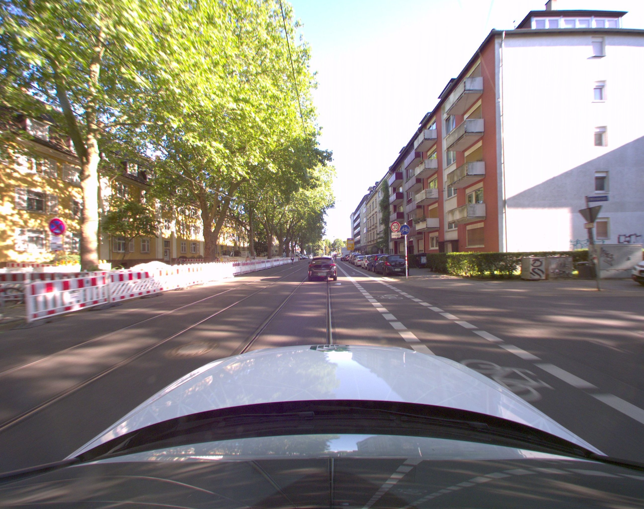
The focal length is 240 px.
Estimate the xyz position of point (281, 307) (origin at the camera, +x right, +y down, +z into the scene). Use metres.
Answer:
(-1.33, 1.58, 7.04)

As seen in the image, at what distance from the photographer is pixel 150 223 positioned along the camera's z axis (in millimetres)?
25084

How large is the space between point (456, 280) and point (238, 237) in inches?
2265

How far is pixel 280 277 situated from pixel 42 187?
66.5 feet

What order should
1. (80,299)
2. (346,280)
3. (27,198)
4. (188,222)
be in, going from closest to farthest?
1. (80,299)
2. (346,280)
3. (27,198)
4. (188,222)

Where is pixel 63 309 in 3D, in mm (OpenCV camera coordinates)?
(-7024, 1496, 6445)

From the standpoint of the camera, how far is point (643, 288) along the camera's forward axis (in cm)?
892

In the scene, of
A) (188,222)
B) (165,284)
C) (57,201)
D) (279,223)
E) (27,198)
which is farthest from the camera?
(279,223)

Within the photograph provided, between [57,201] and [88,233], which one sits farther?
[57,201]

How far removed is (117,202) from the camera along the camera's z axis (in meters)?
25.5

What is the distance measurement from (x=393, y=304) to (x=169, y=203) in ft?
120

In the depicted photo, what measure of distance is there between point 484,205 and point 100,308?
19.8 m

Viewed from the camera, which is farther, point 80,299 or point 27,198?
point 27,198

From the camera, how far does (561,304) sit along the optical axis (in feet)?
22.1

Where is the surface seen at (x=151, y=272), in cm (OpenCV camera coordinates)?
(-712, 78, 979)

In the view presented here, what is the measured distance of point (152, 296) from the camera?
31.5 ft

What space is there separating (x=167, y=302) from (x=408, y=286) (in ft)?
31.1

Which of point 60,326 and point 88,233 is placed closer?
point 60,326

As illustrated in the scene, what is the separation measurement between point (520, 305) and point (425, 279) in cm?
634

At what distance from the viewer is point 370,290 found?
971 centimetres

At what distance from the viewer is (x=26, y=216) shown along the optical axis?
58.3 ft

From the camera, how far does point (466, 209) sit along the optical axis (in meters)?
18.1

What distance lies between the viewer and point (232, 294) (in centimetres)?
950
